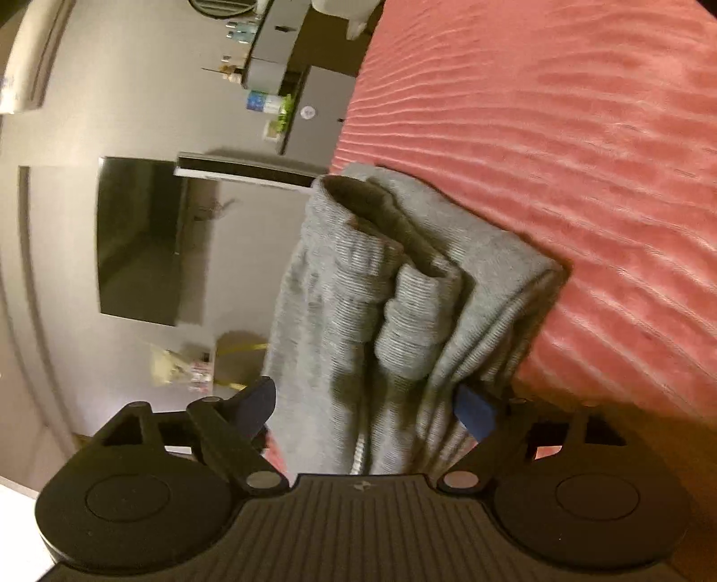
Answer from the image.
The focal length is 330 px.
How far do you reckon the wall-mounted dark TV at column 139, row 242 is from the red bedspread at column 560, row 157? [millimeters] Answer: 1933
Tell me the distance between the camera and the red bedspread at column 560, row 157. [millimeters] Answer: 132
How far is the wall-mounted dark TV at column 139, row 242 beyond the point at column 362, row 523 as seen from the camera? [millimeters] Answer: 1471
Which of the point at column 256, row 275 or the point at column 541, row 206 is the shorter distance from the camera? Answer: point at column 541, row 206
Tell me the distance between the point at column 250, row 252 and the point at column 114, row 518. [millimeters] Answer: 1910
Which is closer: the point at column 250, row 252, the point at column 114, row 518? Answer: point at column 114, row 518
Please estimate how far the point at column 541, row 206 lies from the point at column 149, row 65. [millimeters] Answer: 1888
